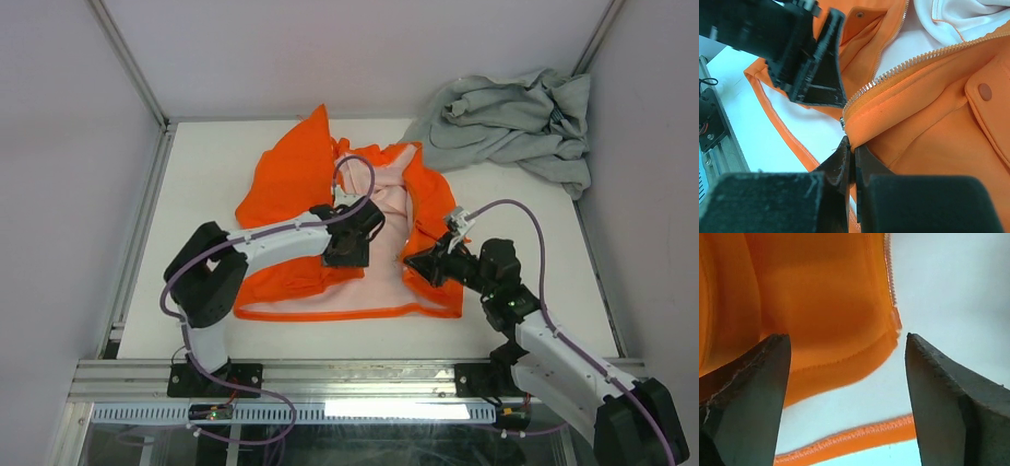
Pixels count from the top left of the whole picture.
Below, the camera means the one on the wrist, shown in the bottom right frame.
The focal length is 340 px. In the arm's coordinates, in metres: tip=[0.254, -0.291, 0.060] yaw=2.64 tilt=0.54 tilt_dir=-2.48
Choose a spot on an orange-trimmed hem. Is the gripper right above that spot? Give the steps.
Orange-trimmed hem: at (846, 440)
Spot straight below the gripper: (840, 326)
Gap right in the image ≈ 0.008 m
Gap up in the image ≈ -0.100 m
Image right, in the arm's axes = (cos(yaw), sin(yaw)) = (cos(2.64), sin(2.64)) = (-0.877, 0.481)
Image up, in the arm's axes = (-sin(yaw), cos(yaw)) = (-0.481, -0.877)
Move = gap right × image right + gap up × image up = 0.008 × (-0.877, 0.481) + (-0.100) × (-0.481, -0.877) = (0.041, 0.092) m
Goal = tip + move = (0.254, -0.291) + (0.041, 0.092) = (0.295, -0.199) m
Distance to move = √(0.041² + 0.092²) = 0.101 m
Lined up (within 0.02 m)? 0.101 ≥ 0.02, so no
